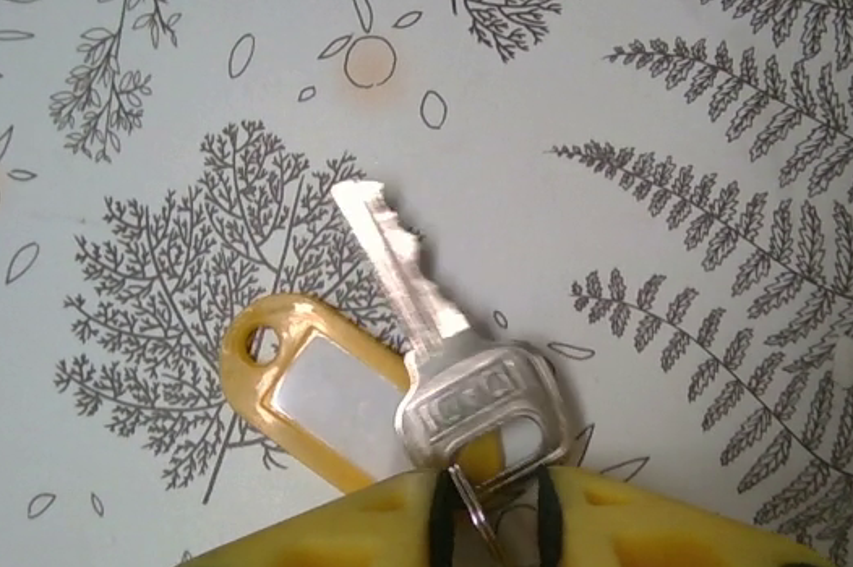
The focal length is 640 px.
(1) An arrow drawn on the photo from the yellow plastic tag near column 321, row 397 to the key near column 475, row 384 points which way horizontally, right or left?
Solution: right
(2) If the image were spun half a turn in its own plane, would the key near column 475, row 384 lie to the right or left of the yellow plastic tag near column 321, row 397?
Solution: left
